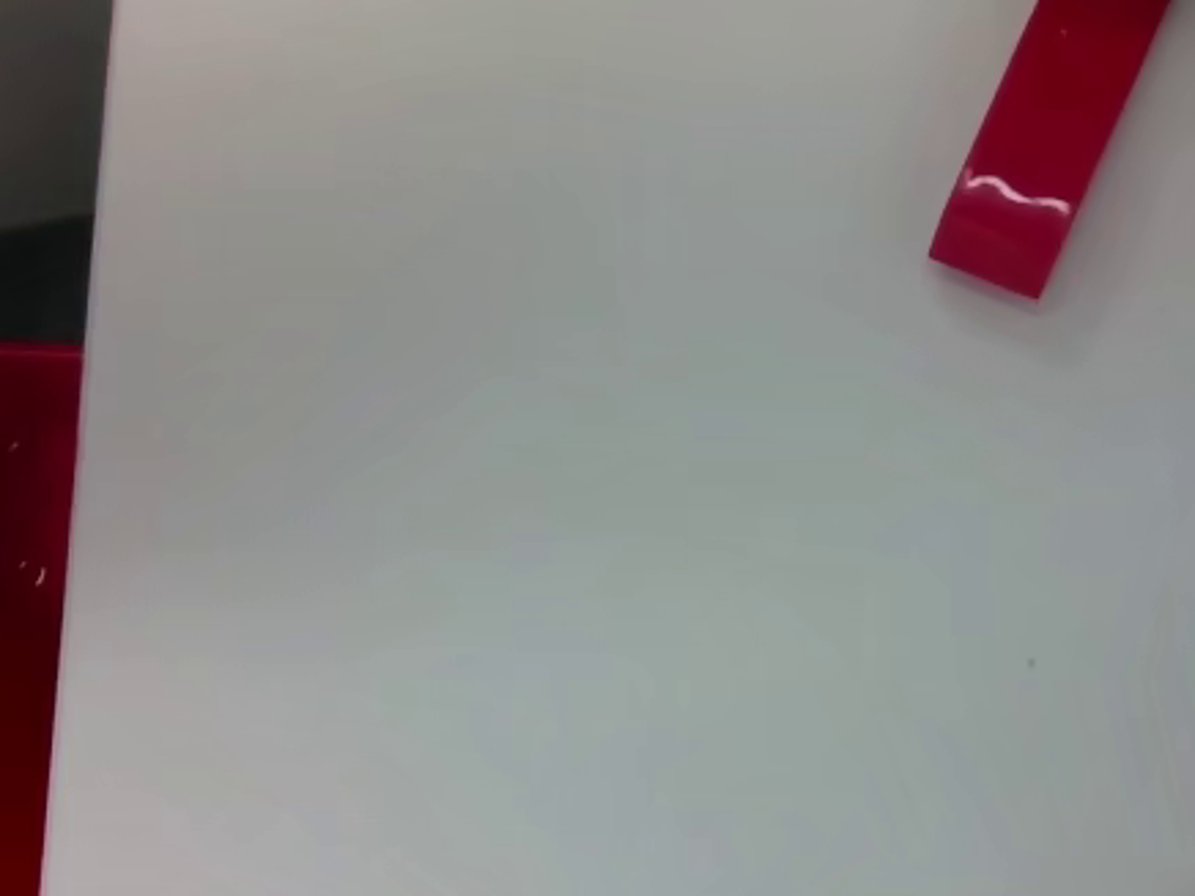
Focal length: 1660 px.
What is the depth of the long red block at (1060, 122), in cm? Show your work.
Actual size ≈ 1.6 cm
Edges: (996, 94), (1109, 144)
Size in pixels = √((1109 − 996)² + (144 − 94)²) = 124 px
Distance = focal length × actual size ÷ size in pixels = 1660 × 1.6 ÷ 124 = 21.4 cm
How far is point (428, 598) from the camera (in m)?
0.218
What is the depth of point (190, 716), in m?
0.217
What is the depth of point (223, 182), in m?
0.226
